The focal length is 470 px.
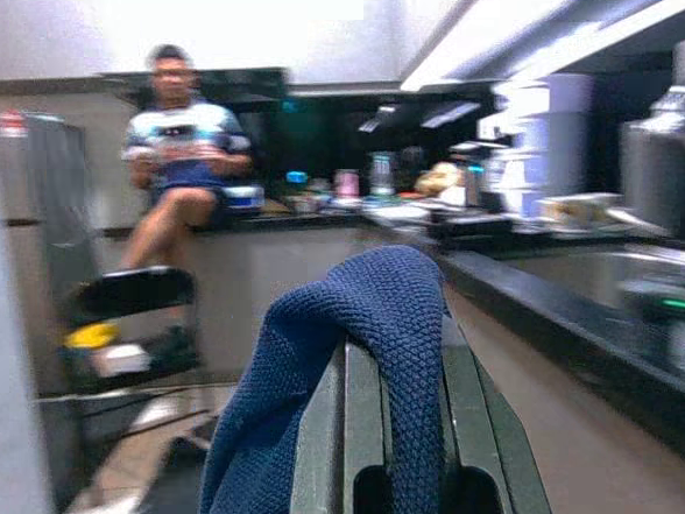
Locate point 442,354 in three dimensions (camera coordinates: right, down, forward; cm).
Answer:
(1.7, 1.7, 8.2)

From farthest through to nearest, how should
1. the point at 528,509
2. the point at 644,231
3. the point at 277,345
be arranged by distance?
1. the point at 644,231
2. the point at 277,345
3. the point at 528,509

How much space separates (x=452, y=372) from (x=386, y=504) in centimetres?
2.3

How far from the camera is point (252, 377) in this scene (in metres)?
0.102

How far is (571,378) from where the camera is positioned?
458mm

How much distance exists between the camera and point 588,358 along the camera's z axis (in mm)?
410

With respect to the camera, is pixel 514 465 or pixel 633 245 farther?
pixel 633 245

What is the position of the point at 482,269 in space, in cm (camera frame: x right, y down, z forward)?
(22.3, 2.0, 74.7)

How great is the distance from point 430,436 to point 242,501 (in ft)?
0.166

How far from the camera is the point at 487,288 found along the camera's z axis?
2.142 feet

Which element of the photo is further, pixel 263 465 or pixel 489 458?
pixel 263 465

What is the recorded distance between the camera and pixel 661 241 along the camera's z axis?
886 millimetres

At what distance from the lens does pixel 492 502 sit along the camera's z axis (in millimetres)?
64

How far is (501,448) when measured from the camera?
2.67 inches

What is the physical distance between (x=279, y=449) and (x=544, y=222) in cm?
105.6

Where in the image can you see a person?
(183,157)

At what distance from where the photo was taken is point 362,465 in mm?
62
